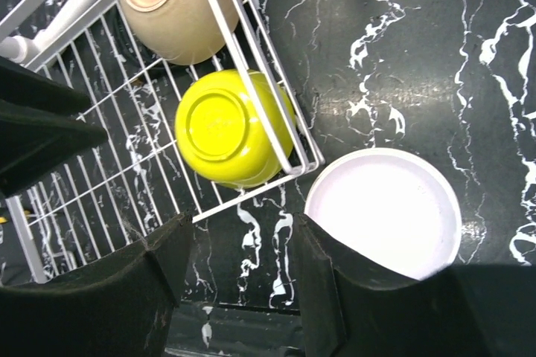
To end up at the tan bowl seen at 173,25, should the white bowl seen at 382,201 be nudged left or right? Return JSON. Answer: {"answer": "left"}
Is the white bowl seen at 382,201 to the right of the yellow-green bowl seen at 224,145 or to the left of it, in the image? Return JSON. Answer: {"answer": "right"}
So in this shot, is the tan bowl seen at 173,25 right or left of the dish rack seen at 79,195? Return JSON. Answer: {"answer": "right"}
Tell me whether the dish rack seen at 79,195 has to head closer to the camera or farther from the camera to reach the white bowl seen at 382,201. Return JSON. Answer: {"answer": "closer"}
If a person carried the dish rack seen at 79,195 to the yellow-green bowl seen at 224,145, would they be moving it farther from the camera or closer to the camera? Return JSON. Answer: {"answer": "closer"}
